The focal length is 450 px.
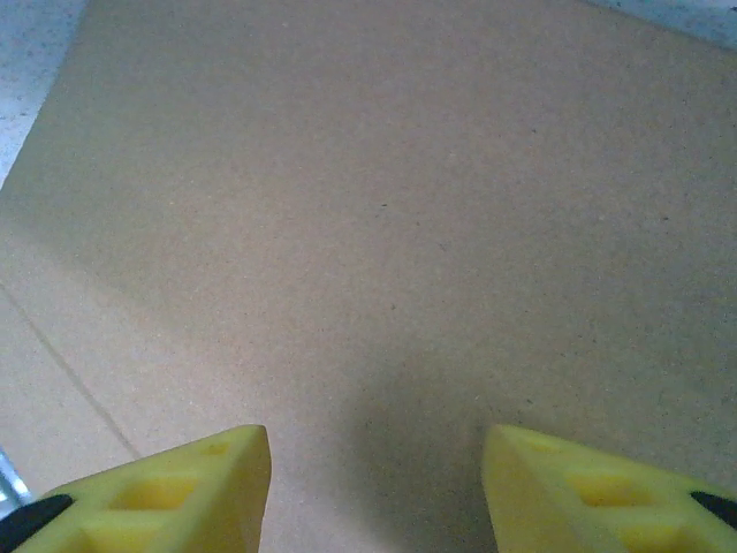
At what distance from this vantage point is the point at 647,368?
0.088m

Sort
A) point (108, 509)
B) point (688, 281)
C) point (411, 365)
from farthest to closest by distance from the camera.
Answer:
point (411, 365), point (688, 281), point (108, 509)

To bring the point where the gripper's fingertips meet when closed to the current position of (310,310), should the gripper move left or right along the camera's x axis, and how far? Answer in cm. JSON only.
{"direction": "left", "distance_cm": 1.8}

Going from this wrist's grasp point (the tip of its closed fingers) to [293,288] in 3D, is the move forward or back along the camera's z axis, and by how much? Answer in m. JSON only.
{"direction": "forward", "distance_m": 0.033}

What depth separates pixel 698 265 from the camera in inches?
3.33

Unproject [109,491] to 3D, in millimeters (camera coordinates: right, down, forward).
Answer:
(-38, 31, 65)

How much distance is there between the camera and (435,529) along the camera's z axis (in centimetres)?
10.3

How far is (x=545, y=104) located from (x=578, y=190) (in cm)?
2.2

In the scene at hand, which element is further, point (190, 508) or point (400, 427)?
point (400, 427)

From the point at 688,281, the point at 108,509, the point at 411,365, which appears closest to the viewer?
the point at 108,509

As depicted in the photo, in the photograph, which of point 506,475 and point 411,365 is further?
point 411,365

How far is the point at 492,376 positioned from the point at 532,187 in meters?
0.043

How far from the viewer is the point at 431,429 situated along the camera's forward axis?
4.10 inches

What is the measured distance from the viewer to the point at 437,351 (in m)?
0.105

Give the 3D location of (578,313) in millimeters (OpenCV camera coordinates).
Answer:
(43, 7, 93)

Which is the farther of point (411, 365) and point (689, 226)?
point (411, 365)

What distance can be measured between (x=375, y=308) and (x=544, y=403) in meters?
0.044

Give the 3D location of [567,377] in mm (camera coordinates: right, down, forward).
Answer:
(41, 20, 94)

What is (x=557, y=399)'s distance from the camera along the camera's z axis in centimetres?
9.5

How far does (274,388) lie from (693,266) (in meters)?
0.102

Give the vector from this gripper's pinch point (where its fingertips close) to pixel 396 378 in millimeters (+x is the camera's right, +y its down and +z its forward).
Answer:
(5, -11, 16)

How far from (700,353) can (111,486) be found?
4.07 inches

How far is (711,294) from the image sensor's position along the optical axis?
0.274 ft

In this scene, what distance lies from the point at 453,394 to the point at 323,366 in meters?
0.035

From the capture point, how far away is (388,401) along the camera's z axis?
0.109m

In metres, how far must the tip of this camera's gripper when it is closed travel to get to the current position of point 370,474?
0.021

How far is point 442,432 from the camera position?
0.103 m
